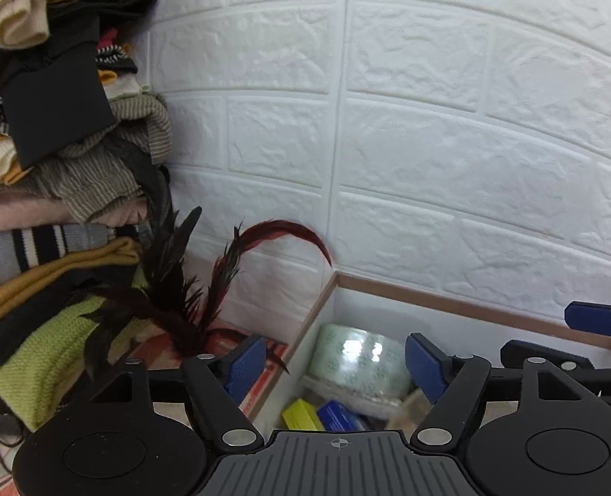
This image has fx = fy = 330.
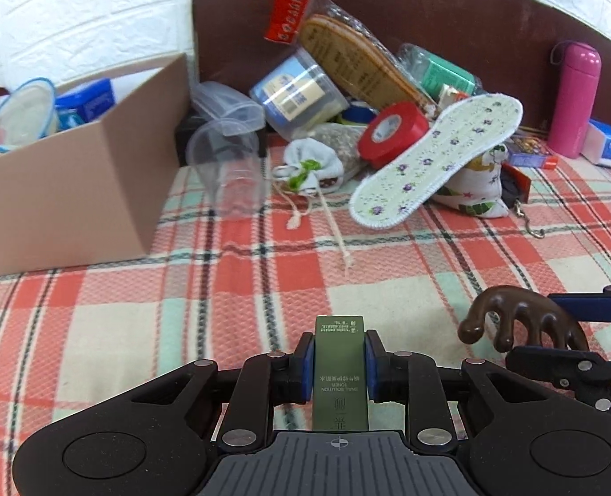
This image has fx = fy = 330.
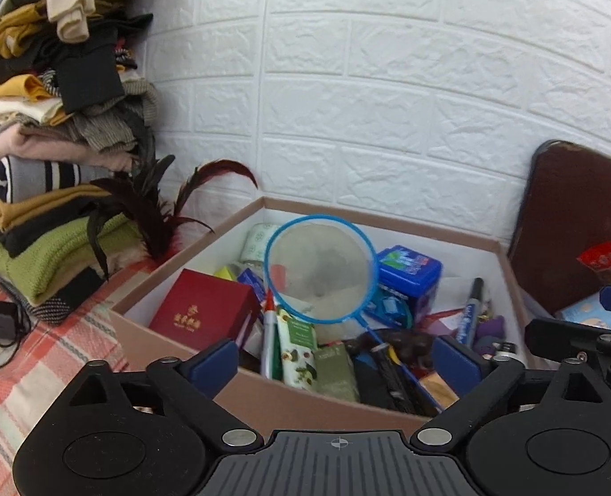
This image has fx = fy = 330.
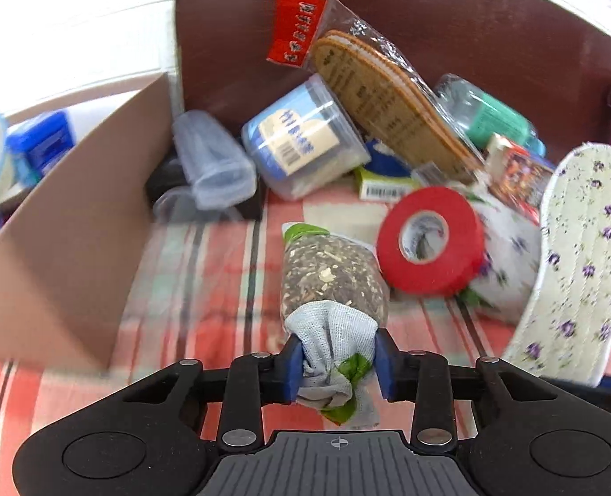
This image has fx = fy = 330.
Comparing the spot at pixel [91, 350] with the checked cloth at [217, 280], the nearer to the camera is the spot at pixel [91, 350].
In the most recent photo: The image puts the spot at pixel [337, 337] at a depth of 13.2 centimetres.
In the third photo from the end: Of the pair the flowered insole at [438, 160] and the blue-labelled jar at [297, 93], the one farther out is the blue-labelled jar.
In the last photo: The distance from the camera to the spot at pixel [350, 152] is 25.6 centimetres.
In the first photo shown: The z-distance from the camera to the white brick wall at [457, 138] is 20.5 centimetres.
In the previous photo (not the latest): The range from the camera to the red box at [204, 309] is 23.3 centimetres.
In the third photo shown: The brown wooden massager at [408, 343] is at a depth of 23.3 centimetres.
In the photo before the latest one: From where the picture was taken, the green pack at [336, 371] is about 21.0 centimetres away.
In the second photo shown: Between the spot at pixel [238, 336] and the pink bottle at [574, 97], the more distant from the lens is the pink bottle at [574, 97].
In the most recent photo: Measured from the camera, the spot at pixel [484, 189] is 20.4 centimetres away.
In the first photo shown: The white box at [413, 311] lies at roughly 28.3 centimetres from the camera.
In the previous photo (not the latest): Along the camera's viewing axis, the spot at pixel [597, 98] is 22.3 centimetres out.
